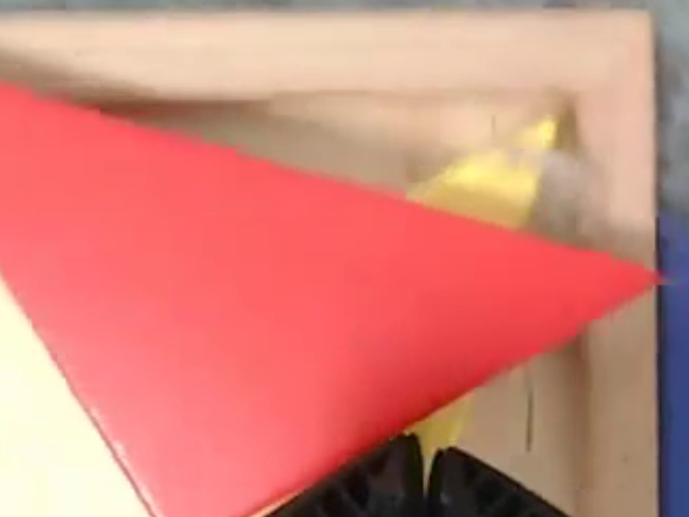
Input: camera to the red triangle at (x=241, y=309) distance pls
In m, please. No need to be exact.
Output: 0.12 metres
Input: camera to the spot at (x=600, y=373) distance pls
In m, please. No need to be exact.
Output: 0.13 metres
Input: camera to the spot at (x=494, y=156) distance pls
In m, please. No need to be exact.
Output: 0.13 metres
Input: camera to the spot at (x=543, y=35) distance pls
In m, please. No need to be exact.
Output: 0.12 metres
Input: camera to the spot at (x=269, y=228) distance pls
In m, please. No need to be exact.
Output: 0.12 metres
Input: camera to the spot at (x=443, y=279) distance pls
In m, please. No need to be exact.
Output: 0.12 metres
